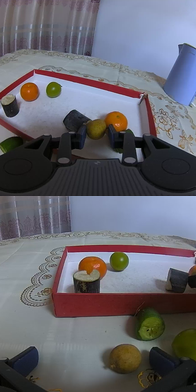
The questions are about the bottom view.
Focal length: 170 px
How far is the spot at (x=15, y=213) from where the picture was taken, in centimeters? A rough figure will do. It's 79 centimeters away.
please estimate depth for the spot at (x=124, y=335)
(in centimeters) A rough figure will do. That's 17 centimeters.
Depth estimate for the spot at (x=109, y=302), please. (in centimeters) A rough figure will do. The camera is 18 centimeters from the spot at (x=109, y=302).
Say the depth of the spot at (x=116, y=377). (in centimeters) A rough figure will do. The spot at (x=116, y=377) sits about 13 centimeters away.
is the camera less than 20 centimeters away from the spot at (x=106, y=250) No.
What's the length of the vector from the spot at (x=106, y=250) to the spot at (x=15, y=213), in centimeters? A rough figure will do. 75 centimeters
